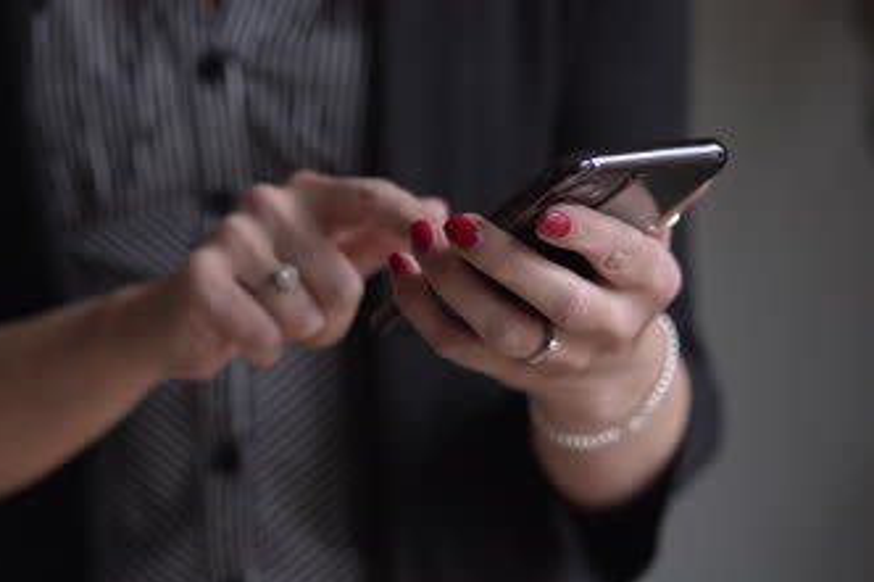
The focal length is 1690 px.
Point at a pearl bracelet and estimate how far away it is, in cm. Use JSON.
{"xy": [635, 417], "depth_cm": 65.0}
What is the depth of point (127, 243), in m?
0.720
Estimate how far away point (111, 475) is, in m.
0.736
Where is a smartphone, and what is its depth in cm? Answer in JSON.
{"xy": [606, 190], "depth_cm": 54.6}
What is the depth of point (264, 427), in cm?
71.3
